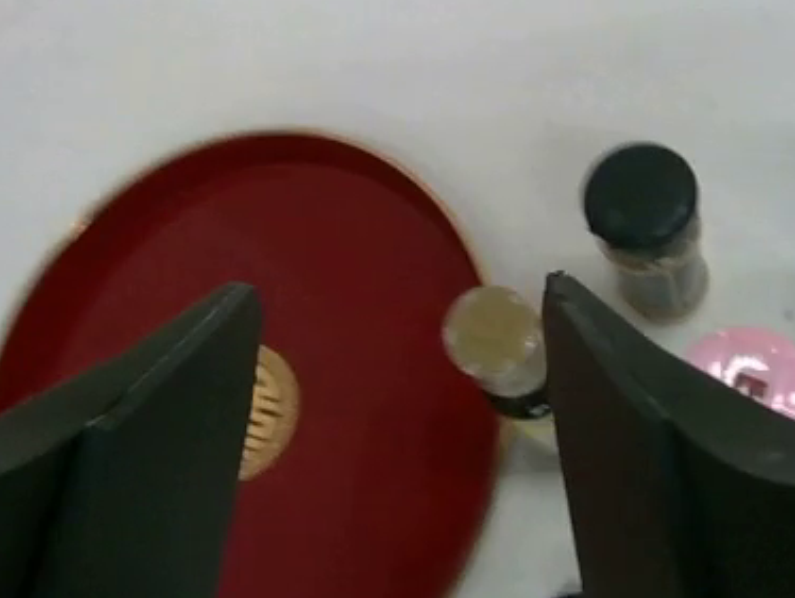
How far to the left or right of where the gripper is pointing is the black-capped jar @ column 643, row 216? The left-right offset of the black-capped jar @ column 643, row 216 with respect to the end effector is 8.1 cm to the right.
